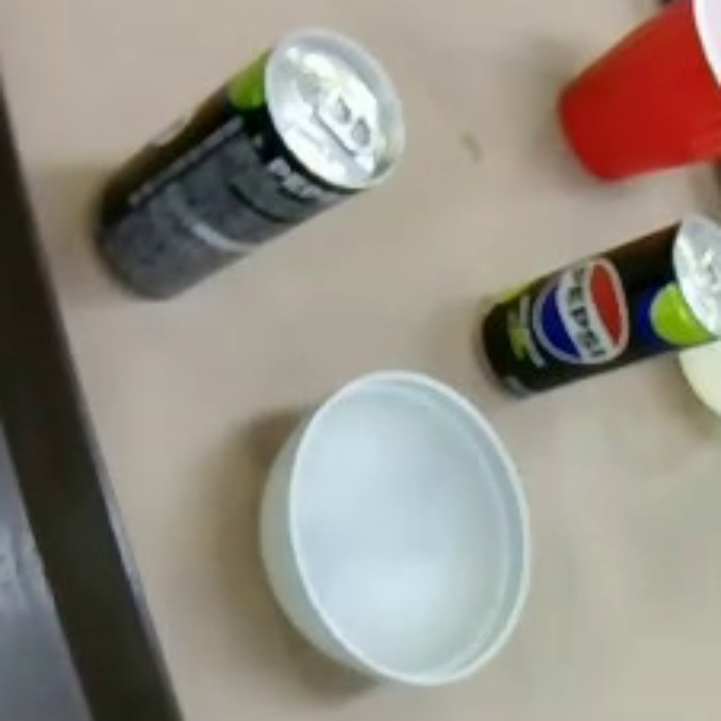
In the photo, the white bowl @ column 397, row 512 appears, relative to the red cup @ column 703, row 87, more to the left.
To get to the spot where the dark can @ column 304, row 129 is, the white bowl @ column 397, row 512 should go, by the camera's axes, 2.1 centimetres left, 11.6 centimetres up and 14.4 centimetres back.
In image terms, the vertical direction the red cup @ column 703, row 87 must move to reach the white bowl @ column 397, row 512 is down.
